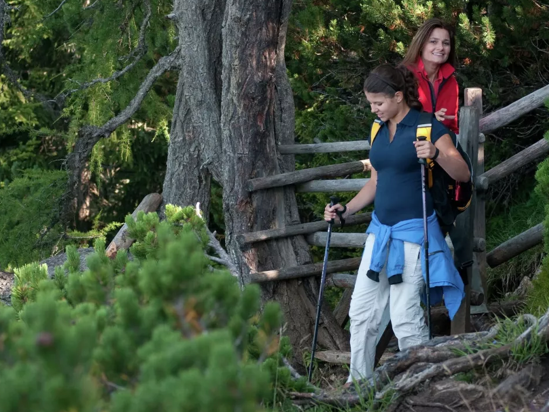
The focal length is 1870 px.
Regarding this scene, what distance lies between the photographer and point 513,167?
44.9ft

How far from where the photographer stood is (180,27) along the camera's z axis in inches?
620

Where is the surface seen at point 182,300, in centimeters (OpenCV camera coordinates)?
(-31, 32, 623)

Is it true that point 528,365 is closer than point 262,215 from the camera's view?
Yes

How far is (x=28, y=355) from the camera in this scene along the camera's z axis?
5.21 m

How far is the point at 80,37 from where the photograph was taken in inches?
780

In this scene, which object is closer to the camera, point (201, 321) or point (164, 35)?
point (201, 321)

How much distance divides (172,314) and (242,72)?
8.63m

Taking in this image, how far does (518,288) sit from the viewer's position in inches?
586

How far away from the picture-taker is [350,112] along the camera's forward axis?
17730 millimetres

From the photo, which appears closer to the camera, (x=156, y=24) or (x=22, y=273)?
(x=22, y=273)

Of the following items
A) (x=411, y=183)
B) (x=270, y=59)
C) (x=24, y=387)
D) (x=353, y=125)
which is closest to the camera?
(x=24, y=387)

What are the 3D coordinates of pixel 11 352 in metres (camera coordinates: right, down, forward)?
(-0.77, 0.43, 5.44)

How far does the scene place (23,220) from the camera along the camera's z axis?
62.7 ft

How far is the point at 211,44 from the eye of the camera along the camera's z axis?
16.0 meters

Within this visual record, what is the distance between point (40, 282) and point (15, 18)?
1486cm

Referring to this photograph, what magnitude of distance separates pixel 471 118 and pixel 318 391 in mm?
3155

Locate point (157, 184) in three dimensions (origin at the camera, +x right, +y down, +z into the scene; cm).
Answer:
(-158, -30, 2528)

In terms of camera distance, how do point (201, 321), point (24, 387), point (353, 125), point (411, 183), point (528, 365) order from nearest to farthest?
point (24, 387), point (201, 321), point (528, 365), point (411, 183), point (353, 125)

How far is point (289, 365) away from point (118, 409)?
629cm

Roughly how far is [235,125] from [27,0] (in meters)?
7.94

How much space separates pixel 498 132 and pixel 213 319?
11.2 metres

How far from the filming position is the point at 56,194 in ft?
64.4
